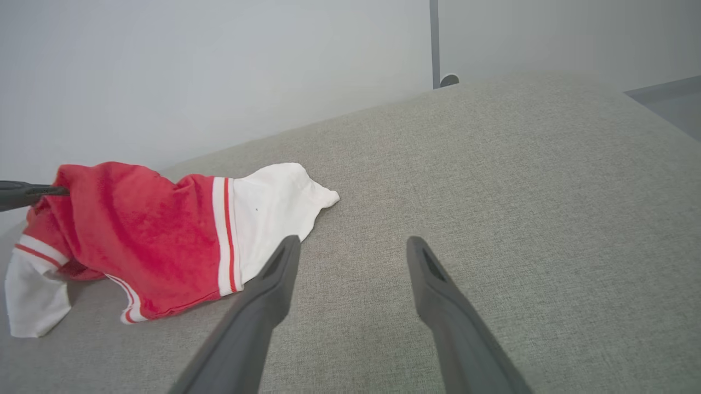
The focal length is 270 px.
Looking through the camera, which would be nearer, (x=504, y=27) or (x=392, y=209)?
(x=392, y=209)

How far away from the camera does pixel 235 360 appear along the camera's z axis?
0.064 metres

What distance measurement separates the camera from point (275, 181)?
268 millimetres

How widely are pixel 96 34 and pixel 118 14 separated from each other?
6.1 cm

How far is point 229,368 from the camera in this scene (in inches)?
2.44

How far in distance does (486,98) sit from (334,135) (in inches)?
7.90

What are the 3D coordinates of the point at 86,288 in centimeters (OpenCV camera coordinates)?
(-28.1, 9.8, 27.9)

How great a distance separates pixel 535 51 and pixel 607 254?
0.629 m

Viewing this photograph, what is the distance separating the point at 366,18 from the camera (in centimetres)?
48.6

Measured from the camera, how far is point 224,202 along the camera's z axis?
0.821 ft

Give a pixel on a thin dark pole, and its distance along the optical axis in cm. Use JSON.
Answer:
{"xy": [434, 44], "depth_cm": 54.6}

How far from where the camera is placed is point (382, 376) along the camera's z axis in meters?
0.169

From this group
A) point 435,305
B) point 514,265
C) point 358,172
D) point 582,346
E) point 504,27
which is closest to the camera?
point 435,305

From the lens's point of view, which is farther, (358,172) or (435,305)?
(358,172)

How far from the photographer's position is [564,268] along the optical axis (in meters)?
0.183

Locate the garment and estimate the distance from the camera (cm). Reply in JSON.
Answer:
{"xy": [154, 230], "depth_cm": 23.5}

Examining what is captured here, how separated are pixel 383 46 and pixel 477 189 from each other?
0.402 meters

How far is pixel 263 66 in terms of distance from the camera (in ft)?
1.720

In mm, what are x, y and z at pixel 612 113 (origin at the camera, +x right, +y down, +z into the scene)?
(281, -90, 278)
